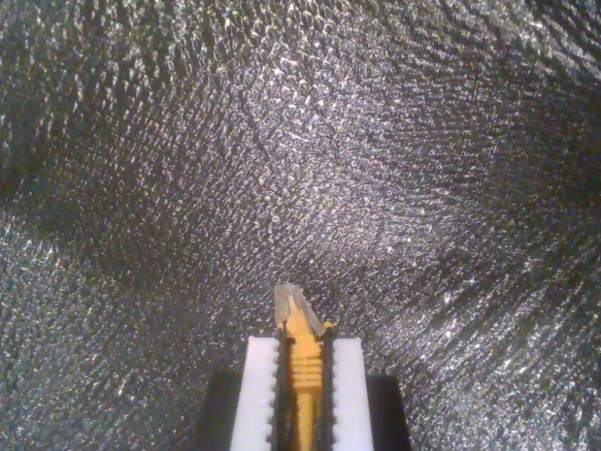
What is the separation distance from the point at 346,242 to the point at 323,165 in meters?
0.053

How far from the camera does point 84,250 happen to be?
397 millimetres

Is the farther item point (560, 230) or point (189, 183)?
point (189, 183)

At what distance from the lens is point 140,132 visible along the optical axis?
404 mm

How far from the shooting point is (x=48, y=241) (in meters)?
0.402

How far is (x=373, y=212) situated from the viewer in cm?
37.4

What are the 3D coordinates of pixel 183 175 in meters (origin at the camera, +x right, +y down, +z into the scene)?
(-0.078, -0.034, 0.395)

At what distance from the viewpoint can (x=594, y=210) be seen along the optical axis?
0.356 meters

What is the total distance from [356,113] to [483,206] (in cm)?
10.0

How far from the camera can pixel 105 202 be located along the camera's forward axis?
40.0 cm

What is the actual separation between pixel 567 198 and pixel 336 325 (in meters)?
0.161

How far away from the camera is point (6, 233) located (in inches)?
16.08

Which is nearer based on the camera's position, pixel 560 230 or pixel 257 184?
pixel 560 230

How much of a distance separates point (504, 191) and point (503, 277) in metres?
0.054

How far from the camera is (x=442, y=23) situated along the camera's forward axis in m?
0.388

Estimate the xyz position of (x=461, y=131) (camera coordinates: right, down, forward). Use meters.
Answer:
(0.103, -0.060, 0.376)

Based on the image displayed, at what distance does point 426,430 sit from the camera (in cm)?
34.6

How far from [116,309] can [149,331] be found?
0.086 feet

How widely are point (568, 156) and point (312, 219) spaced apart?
16.3 cm

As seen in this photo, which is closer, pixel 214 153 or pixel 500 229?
pixel 500 229

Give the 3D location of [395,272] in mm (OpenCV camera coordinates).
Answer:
(59, 29, 365)
